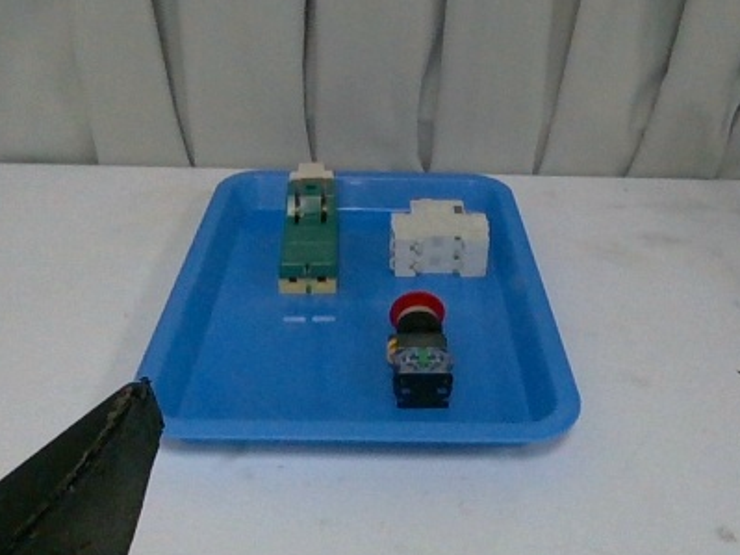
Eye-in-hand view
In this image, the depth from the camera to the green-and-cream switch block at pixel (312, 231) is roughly 59.1 centimetres.
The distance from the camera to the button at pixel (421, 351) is 46.1 centimetres.
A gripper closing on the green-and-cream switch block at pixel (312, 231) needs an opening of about 4.3 centimetres.
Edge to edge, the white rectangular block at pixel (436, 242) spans 7.5 centimetres.
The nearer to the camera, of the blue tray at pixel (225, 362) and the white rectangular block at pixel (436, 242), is the blue tray.
